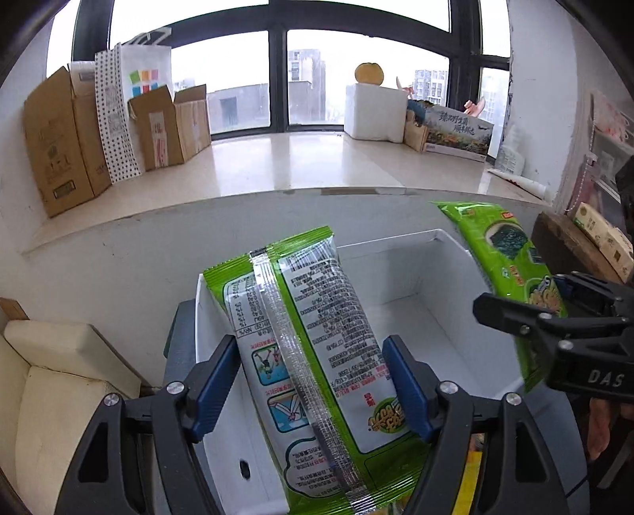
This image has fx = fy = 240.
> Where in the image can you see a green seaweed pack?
(313,357)
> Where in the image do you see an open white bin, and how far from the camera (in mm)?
(416,277), 318mm
